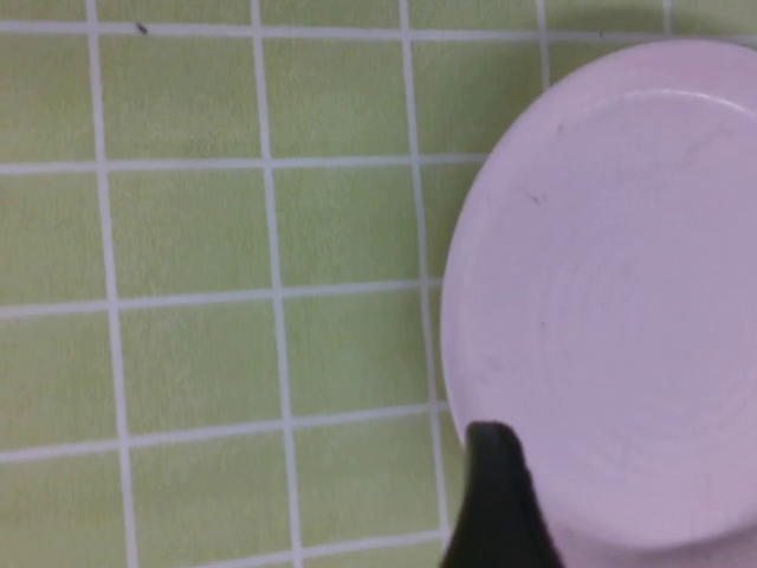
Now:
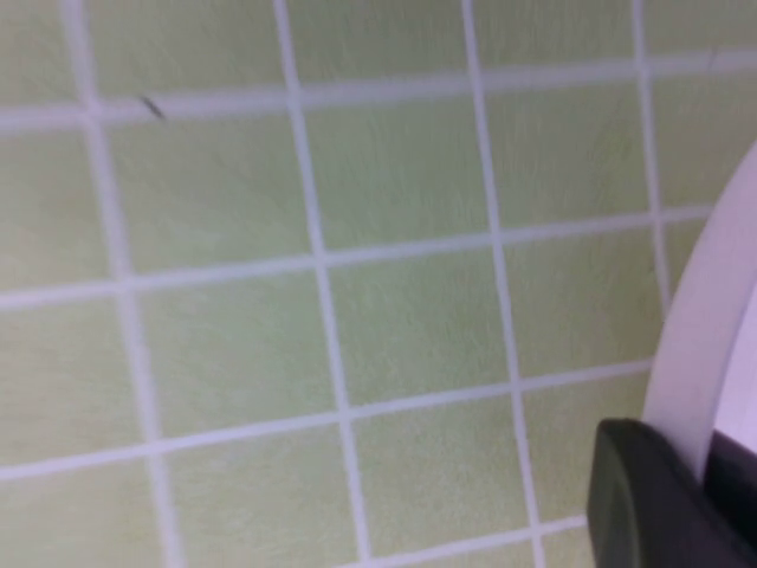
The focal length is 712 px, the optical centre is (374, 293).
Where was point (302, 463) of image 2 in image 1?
[239, 329]
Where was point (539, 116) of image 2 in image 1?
[458, 63]
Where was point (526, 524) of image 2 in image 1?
[425, 397]
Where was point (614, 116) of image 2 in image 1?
[519, 69]
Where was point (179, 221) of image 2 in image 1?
[150, 118]
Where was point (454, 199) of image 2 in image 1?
[383, 124]
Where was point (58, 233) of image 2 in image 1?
[47, 118]
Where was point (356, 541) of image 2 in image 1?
[281, 398]
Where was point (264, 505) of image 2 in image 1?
[205, 361]
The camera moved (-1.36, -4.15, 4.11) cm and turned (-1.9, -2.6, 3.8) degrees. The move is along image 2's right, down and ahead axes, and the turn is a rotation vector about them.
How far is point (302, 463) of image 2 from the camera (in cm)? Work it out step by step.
Match in image 1: (239, 329)
Lens distortion: small
Without the rotation = (239, 329) rotated by (1.9, 2.6, -3.8) degrees = (274, 313)
Shift in y = 313 - 463 = -150 px
Pixels from centre = 313 - 293 = 20 px
Depth = (focal length * move down - pixels from centre * move ahead) / shift = (712 * (-4.15) - 20 * 4.11) / (-150) = (-2954.8 - 82.2) / (-150) = -3037 / (-150) = 20.2 cm
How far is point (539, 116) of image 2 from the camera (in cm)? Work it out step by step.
Match in image 1: (458, 63)
Lens distortion: small
Without the rotation = (458, 63) rotated by (1.9, 2.6, -3.8) degrees = (476, 29)
Shift in y = 29 - 116 = -87 px
Pixels from centre = 29 - 293 = -264 px
Depth = (focal length * move down - pixels from centre * move ahead) / shift = (712 * (-4.15) - (-264) * 4.11) / (-87) = (-2954.8 - (-1085.04)) / (-87) = -1869.76 / (-87) = 21.5 cm
